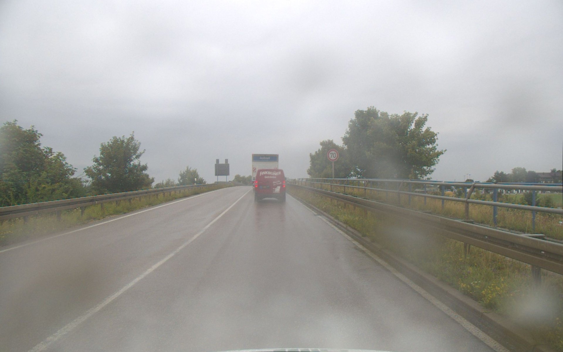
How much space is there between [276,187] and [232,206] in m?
4.04

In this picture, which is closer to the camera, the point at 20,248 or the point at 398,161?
the point at 20,248

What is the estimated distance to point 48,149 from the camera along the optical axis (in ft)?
71.2

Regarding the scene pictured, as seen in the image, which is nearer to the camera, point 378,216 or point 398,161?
point 378,216

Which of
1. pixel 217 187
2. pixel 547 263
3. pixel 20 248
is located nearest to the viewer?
pixel 547 263

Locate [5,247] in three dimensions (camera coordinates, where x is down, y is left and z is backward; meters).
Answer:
(1.56, 6.18, -10.42)

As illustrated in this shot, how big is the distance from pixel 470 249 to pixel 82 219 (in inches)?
519

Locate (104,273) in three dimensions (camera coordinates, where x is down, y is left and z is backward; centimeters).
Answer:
(154, 292, -761)

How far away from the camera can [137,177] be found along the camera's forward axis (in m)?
35.8

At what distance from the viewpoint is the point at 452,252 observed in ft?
25.5

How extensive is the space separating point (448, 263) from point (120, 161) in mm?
31425

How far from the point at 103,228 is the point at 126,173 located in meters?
23.4

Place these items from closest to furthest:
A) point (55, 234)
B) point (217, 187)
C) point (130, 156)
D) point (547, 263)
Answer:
point (547, 263) < point (55, 234) < point (130, 156) < point (217, 187)

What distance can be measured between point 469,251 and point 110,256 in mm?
6566

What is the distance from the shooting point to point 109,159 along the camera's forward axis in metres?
35.1

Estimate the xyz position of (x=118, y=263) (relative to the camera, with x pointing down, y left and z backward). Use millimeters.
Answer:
(1516, 2943, -8334)

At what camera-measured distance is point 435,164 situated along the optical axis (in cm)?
3214

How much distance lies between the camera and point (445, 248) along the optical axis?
8.18 meters

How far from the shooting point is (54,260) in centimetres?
857

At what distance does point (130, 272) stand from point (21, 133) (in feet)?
55.5

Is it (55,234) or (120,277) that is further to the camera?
(55,234)

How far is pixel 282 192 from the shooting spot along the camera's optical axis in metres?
27.0

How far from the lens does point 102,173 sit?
34613 millimetres
